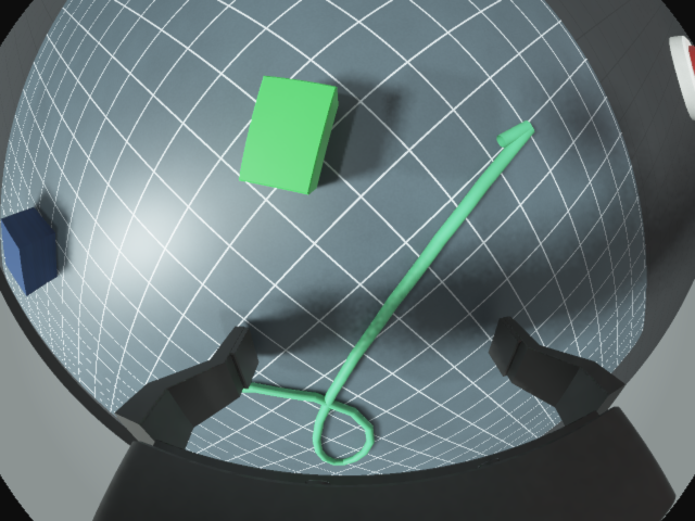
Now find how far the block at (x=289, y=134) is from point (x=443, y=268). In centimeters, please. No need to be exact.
I get 7 cm.
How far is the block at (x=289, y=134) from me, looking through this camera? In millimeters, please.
Approximately 53 mm.
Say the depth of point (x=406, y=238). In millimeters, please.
I'd estimate 83 mm.
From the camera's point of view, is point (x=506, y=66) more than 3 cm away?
yes
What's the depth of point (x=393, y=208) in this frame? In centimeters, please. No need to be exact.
About 8 cm.
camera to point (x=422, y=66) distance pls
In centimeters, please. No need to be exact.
It's roughly 6 cm from the lens.
